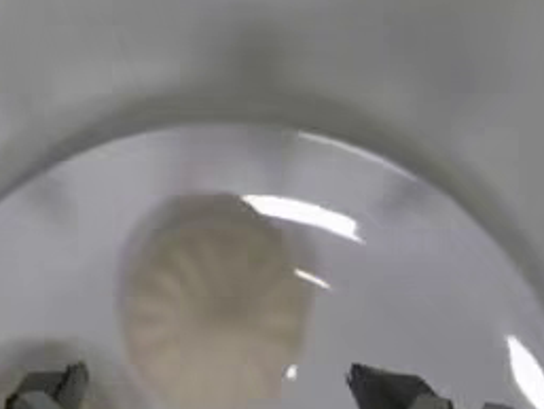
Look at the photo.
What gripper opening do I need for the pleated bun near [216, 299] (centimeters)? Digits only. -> 8.8
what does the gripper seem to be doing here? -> handling food, maybe picking or placing a bun
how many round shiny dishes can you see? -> there's just one.
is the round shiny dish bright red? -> no, the round shiny dish is whitish grey.
